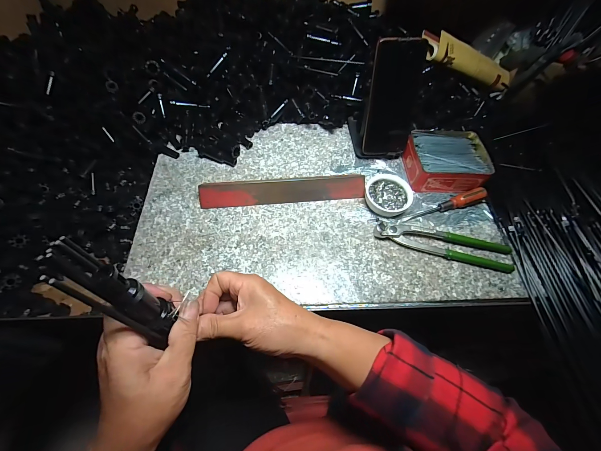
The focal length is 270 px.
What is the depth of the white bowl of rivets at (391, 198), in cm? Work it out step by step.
Edges: (364, 194), (413, 194)
True span across the line of sight ~ 7.9 cm
Apparent span = 413 - 364 = 49 px
Depth = focal length * true span / apparent span = 270 * 7.9 / 49 = 43.5 cm
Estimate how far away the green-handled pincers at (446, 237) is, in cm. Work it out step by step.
Edges: (373, 231), (514, 266)
True span across the line of sight ~ 21.4 cm
Apparent span = sqrt((514 - 373)**2 + (266 - 231)**2) = 145 px
Depth = focal length * true span / apparent span = 270 * 21.4 / 145 = 39.8 cm
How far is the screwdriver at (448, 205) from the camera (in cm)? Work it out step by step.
Edges: (401, 221), (487, 192)
True span across the line of sight ~ 14.3 cm
Apparent span = sqrt((487 - 401)**2 + (221 - 192)**2) = 91 px
Depth = focal length * true span / apparent span = 270 * 14.3 / 91 = 42.4 cm
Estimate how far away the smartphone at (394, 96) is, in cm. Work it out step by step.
Edges: (404, 37), (383, 155)
True span across the line of sight ~ 19.0 cm
Apparent span = sqrt((404 - 383)**2 + (155 - 37)**2) = 120 px
Depth = focal length * true span / apparent span = 270 * 19.0 / 120 = 42.8 cm
